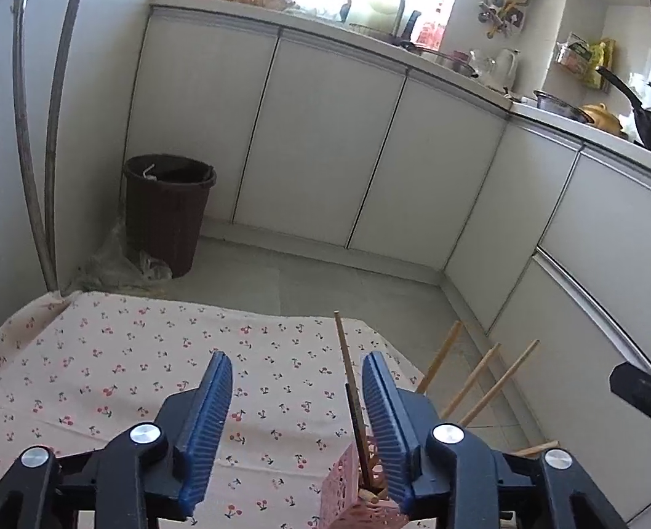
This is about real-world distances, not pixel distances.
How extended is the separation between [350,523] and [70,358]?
36.8cm

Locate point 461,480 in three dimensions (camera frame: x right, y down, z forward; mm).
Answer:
(27, 41, 62)

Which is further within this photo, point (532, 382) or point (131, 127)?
point (131, 127)

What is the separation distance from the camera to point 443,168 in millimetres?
1204

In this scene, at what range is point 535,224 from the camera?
962 mm

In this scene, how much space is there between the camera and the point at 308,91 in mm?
1032

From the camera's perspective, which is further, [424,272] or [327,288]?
[424,272]

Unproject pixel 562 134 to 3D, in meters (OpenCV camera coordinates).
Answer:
(0.675, -0.365, 0.875)

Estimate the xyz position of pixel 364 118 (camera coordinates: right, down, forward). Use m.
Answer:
(0.123, -0.442, 1.091)

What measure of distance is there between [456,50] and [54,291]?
1746 mm

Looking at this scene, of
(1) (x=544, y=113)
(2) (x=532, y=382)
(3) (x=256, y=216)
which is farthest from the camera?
(3) (x=256, y=216)

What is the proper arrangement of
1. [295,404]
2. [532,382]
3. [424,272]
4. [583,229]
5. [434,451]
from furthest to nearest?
[424,272]
[532,382]
[583,229]
[295,404]
[434,451]

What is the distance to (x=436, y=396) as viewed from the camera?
0.919m

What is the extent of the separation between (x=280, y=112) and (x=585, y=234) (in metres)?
0.901

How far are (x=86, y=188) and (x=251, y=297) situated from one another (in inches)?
21.51

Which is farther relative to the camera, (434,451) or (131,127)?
(131,127)

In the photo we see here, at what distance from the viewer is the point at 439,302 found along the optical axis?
53.70 inches

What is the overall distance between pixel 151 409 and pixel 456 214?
47.03 inches

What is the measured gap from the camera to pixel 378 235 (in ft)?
4.302

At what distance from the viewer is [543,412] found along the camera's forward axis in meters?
0.791

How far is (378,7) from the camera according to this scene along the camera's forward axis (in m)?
1.262

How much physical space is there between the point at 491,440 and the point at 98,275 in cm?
108.8

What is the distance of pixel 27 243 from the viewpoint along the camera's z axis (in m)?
0.560
